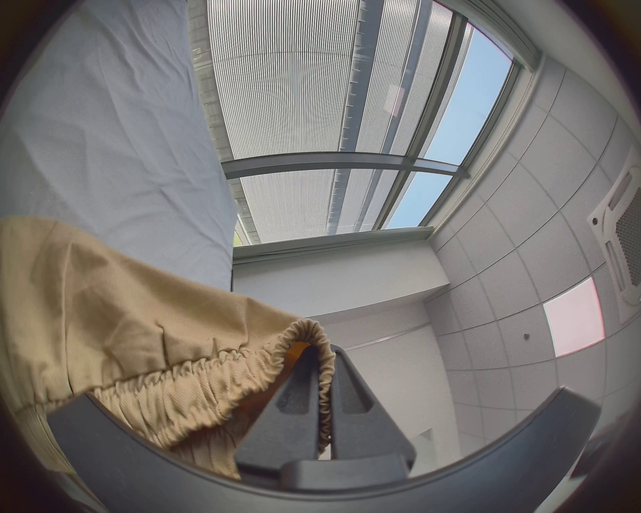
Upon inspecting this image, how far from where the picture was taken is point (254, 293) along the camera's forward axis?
5.996 ft

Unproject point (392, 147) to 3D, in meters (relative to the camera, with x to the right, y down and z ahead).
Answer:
(0.669, -1.012, 1.366)

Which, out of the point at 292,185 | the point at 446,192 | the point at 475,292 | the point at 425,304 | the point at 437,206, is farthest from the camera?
the point at 425,304

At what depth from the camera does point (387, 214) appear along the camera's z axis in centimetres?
204.1

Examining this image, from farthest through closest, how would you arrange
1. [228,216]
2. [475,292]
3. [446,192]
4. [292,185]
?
1. [446,192]
2. [475,292]
3. [292,185]
4. [228,216]

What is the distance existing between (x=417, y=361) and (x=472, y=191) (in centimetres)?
256.4

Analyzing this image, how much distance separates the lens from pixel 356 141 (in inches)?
50.11

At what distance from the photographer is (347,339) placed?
233.3 cm

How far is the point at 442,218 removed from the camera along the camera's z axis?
2.16 meters

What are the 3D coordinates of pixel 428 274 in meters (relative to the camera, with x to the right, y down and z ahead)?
(1.536, 0.244, 2.203)

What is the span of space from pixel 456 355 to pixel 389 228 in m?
2.26

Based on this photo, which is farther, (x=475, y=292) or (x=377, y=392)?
(x=377, y=392)

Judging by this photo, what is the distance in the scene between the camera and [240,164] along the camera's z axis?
117.4 cm

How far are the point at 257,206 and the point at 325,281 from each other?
1.09 metres

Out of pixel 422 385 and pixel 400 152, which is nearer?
pixel 400 152

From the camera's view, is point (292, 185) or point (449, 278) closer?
point (292, 185)

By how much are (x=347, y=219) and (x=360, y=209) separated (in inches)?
7.81

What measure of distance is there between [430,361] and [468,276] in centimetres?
153.0

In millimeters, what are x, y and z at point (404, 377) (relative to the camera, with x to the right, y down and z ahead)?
(1283, 1850, 2143)

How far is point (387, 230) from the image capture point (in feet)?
7.20

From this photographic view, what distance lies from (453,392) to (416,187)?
327.0cm

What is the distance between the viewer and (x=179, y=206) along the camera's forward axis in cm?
55.3

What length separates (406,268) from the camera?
7.206ft
